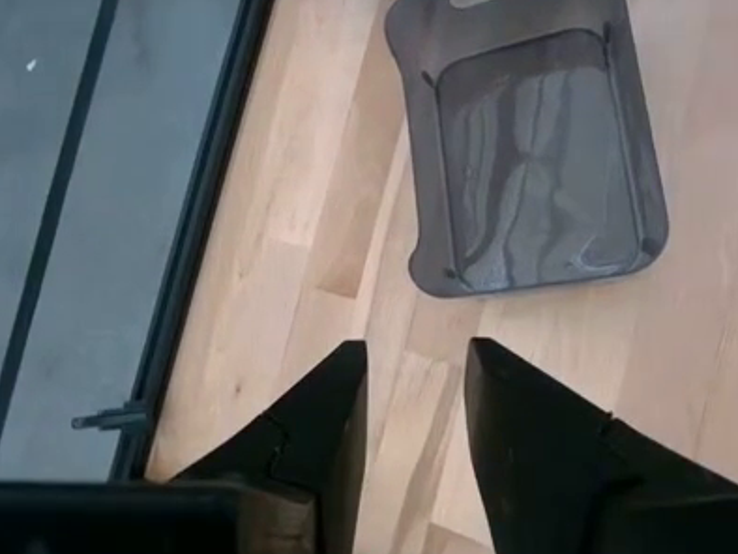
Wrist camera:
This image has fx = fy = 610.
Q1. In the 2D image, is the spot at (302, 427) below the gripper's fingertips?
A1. Yes.

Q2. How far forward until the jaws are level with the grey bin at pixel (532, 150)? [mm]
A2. Roughly 324mm ahead of the tips.

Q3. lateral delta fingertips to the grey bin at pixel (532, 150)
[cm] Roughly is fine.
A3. Roughly 11cm right for the grey bin at pixel (532, 150).

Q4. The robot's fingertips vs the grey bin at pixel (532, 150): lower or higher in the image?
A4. The robot's fingertips are lower in the image.

